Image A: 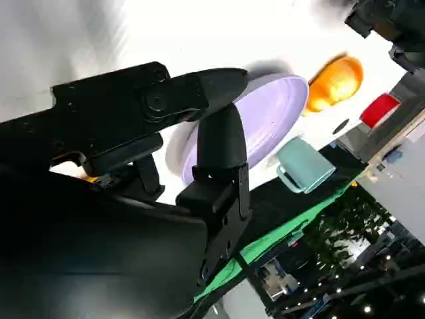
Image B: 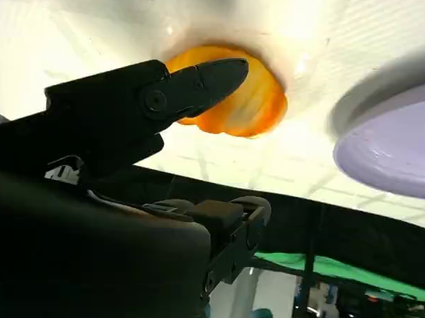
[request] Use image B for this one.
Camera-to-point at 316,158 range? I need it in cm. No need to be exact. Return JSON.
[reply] {"value_cm": 31}
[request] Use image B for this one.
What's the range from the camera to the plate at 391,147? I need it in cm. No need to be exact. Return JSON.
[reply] {"value_cm": 24}
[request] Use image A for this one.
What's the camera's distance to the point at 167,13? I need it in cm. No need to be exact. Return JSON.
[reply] {"value_cm": 17}
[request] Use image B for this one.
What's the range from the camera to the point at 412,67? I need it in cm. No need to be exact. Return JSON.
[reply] {"value_cm": 16}
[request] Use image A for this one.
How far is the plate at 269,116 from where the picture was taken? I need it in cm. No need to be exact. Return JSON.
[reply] {"value_cm": 37}
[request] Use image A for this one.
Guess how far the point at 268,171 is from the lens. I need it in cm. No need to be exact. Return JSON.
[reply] {"value_cm": 60}
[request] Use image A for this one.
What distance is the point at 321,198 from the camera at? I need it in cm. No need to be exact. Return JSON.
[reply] {"value_cm": 103}
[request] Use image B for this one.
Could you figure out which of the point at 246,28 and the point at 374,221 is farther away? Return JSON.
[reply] {"value": "point at 374,221"}
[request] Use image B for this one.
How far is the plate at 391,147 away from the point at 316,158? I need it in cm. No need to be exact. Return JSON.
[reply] {"value_cm": 8}
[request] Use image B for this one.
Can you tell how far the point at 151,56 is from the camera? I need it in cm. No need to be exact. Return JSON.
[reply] {"value_cm": 21}
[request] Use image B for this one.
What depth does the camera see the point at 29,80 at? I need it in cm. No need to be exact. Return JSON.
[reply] {"value_cm": 29}
